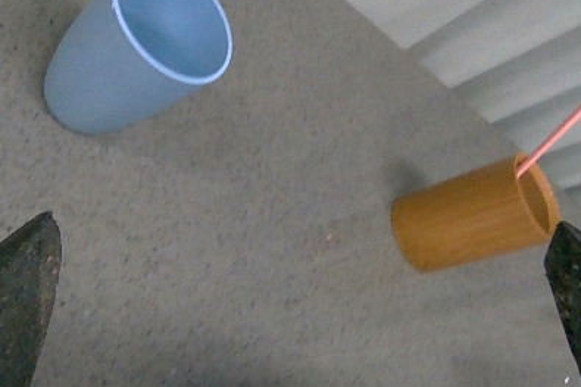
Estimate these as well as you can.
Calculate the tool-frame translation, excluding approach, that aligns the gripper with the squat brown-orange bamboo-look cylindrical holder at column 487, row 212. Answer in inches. 7.8 inches to the right, then 9.5 inches down
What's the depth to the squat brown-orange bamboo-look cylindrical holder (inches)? 19.7 inches
